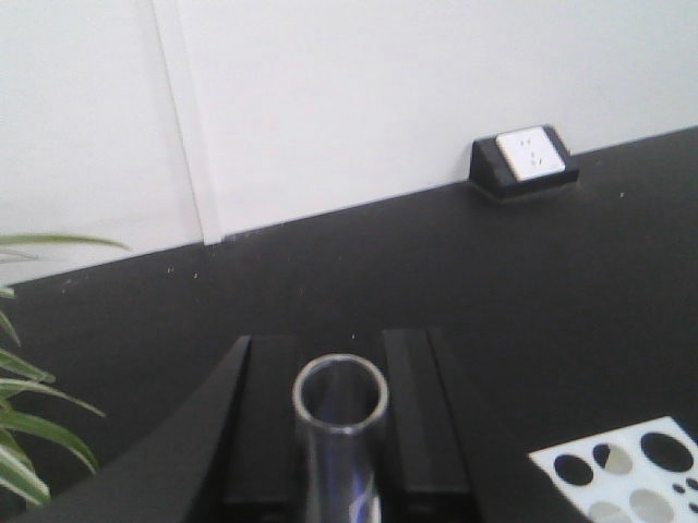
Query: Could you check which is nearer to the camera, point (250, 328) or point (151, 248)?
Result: point (250, 328)
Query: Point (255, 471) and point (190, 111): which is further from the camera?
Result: point (190, 111)
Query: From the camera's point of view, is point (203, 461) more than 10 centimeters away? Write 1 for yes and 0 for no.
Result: 0
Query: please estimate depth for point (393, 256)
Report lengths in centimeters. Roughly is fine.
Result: 72
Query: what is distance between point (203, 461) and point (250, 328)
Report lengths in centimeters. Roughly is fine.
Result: 55
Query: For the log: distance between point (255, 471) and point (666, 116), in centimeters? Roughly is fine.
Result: 114
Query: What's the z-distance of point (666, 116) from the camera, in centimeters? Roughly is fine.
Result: 100
